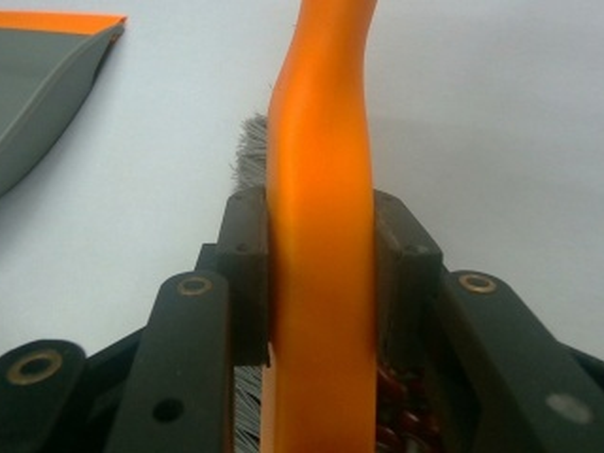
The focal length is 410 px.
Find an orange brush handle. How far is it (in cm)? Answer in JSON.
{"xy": [318, 399], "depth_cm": 7.2}
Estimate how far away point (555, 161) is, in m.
0.118
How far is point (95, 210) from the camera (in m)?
0.188
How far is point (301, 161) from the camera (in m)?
0.072
